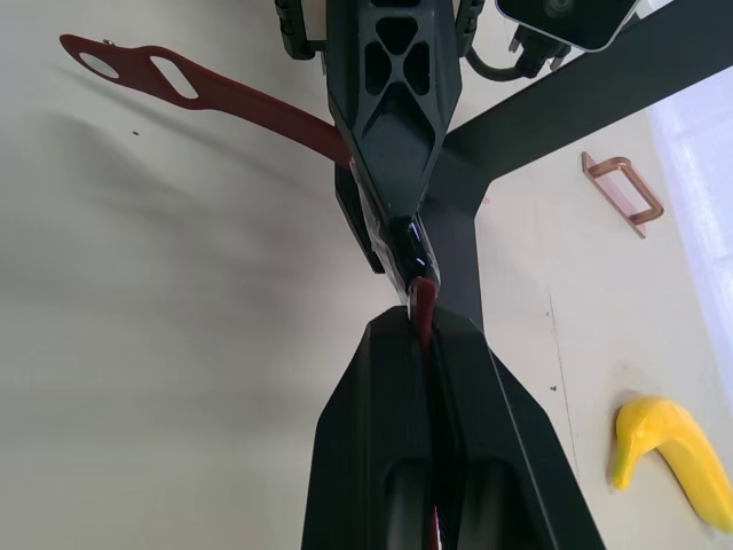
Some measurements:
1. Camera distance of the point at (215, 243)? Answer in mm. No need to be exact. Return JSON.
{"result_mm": 174}
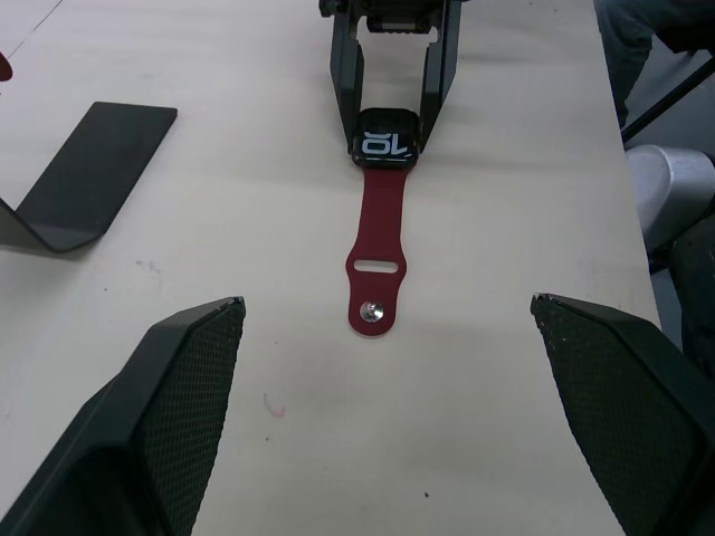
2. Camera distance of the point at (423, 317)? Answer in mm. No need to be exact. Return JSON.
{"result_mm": 197}
